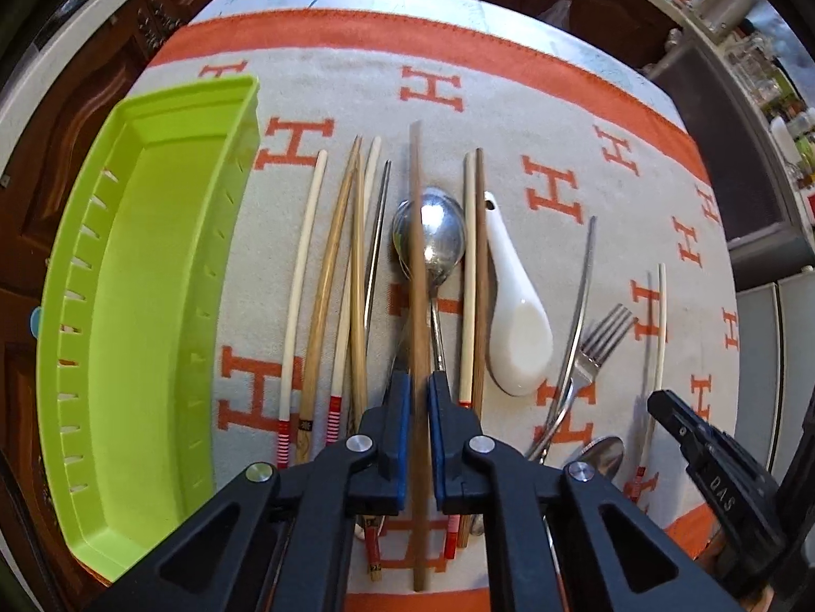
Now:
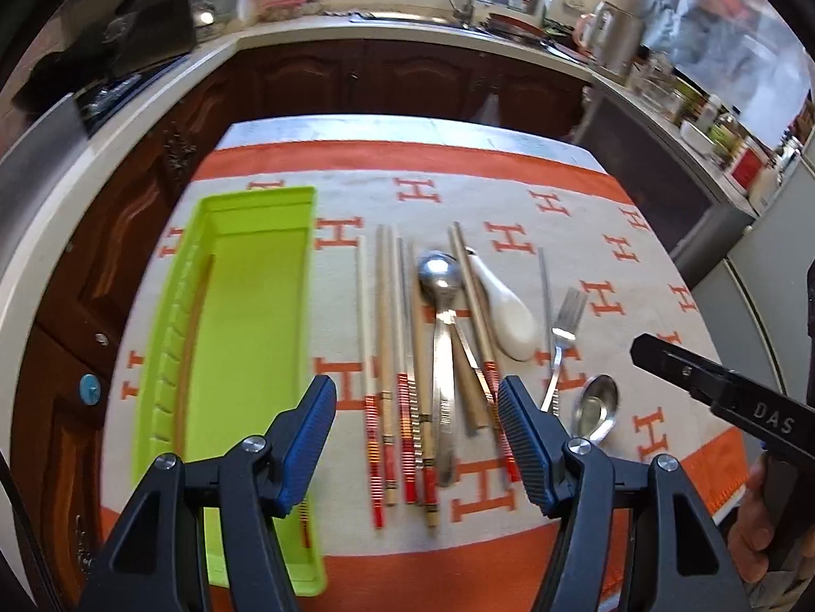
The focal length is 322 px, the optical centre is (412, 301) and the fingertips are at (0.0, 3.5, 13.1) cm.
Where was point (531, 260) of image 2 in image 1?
[576, 233]
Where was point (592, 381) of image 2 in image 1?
[598, 442]
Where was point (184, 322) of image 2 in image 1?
[86, 281]
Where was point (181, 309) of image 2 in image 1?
[81, 264]
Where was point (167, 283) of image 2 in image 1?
[63, 232]
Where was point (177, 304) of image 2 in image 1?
[75, 260]
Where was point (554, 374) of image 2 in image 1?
[555, 422]
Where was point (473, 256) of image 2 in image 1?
[491, 211]
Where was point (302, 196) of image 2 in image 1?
[236, 92]
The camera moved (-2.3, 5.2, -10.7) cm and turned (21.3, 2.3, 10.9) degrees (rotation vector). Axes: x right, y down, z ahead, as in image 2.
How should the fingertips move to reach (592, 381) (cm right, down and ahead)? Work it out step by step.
Match in image 1: (598, 442)
Lens distortion: significant, but it mostly cancels in the depth
Without the rotation = (598, 442) rotated by (-21.3, -2.3, -10.9) degrees = (667, 562)
Parallax in y = 562 − 381 = 181 px
Pixels from centre = 562 − 301 = 261 px
Depth = (focal length × move down − pixels from centre × move ahead) ÷ parallax = (322 × 5.2 − 261 × (-10.7)) ÷ 181 = (1674.4 − (-2792.7)) ÷ 181 = 4467.1 ÷ 181 = 24.7 cm
Right of the camera ≈ 16.0 cm
Down from the camera ≈ 7.1 cm
Offset = (right, down, depth) − fingertips = (16.0, 7.1, 24.7) − (0.0, 3.5, 13.1) = (16.0, 3.6, 11.6) cm
Between the fingers? no
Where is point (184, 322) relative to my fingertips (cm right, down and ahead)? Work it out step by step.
Match in image 1: (86, 281)
Lens distortion: too large to triangulate
Depth by eye ≈ 21.0 cm
Right of the camera ≈ -18.3 cm
Down from the camera ≈ 1.7 cm
Offset = (right, down, depth) − fingertips = (-18.3, 1.7, 21.0) − (0.0, 3.5, 13.1) = (-18.3, -1.8, 7.9) cm
Between the fingers? no
